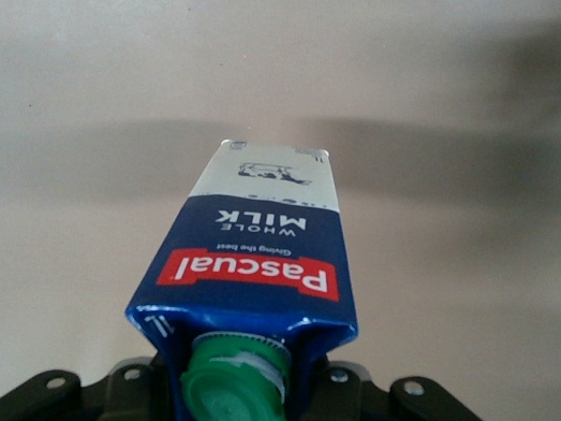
Query: Please tell me the depth of the milk @ (253, 269) as seen from the camera. Answer in a sentence.
Result: The picture puts the milk @ (253, 269) at a depth of 13.2 cm.
Query: What's the distance from my viewpoint to the smooth plastic cap @ (238, 396)? Answer in a sentence.
Result: The range from the camera to the smooth plastic cap @ (238, 396) is 11.3 cm.
Query: Pixel (17, 106) and pixel (270, 242): which of them is farther from the lens? Answer in a sentence.
Result: As for pixel (17, 106) and pixel (270, 242), the farther away is pixel (17, 106).
Query: Distance of pixel (10, 117) relative to the milk @ (253, 269)? Answer in a sentence.
Result: The real-world distance between the milk @ (253, 269) and pixel (10, 117) is approximately 44.7 cm.
Query: Give the depth of pixel (10, 117) relative to the camera. Answer in a sentence.
Result: The camera is separated from pixel (10, 117) by 44.9 cm.
Query: I'm checking: pixel (54, 193) further than 21 cm from the camera? (Y/N)
Result: Y.
Query: Tell me the distance from the camera to pixel (284, 304). Answer in a sentence.
Result: Pixel (284, 304) lies at roughly 11.8 cm from the camera.
